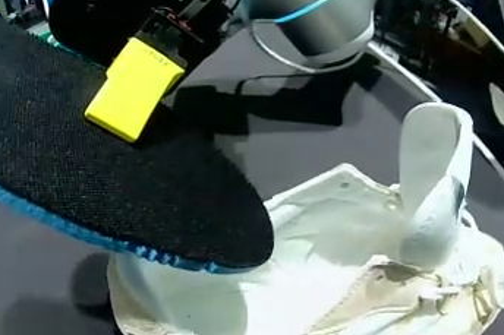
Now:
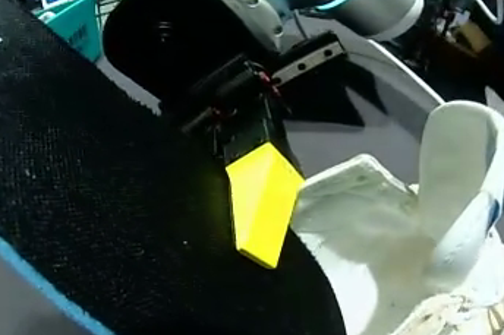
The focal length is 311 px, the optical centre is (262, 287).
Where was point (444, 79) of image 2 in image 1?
[449, 77]
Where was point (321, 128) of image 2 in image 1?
[323, 139]
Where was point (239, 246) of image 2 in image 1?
moved
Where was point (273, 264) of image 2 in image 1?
moved
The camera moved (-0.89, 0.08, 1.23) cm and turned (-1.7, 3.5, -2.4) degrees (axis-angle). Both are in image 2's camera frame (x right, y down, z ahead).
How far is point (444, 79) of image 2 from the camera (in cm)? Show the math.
Same point in image 1: (449, 77)
Lens distortion: too large to triangulate
Depth: about 205.5 cm
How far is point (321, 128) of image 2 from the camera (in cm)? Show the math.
Same point in image 1: (323, 139)
Lens distortion: too large to triangulate
Depth: about 31.8 cm
